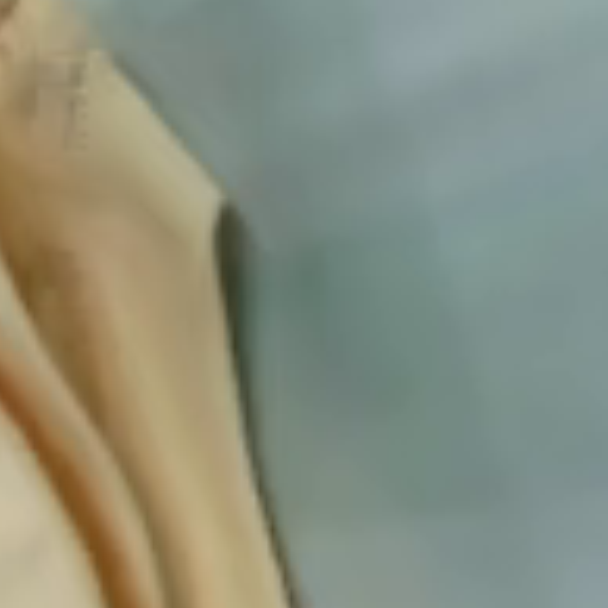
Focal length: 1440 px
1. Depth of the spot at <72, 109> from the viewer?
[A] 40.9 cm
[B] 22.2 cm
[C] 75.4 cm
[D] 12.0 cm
[B] 22.2 cm
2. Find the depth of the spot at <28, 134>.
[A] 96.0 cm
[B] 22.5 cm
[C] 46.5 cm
[B] 22.5 cm
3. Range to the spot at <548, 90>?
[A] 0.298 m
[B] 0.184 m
[B] 0.184 m
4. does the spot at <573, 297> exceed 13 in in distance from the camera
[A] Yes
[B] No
[B] No
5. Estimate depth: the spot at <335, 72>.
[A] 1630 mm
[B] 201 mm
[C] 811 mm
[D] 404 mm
[B] 201 mm
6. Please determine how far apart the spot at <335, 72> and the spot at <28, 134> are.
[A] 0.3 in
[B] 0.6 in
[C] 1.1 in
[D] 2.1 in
[D] 2.1 in
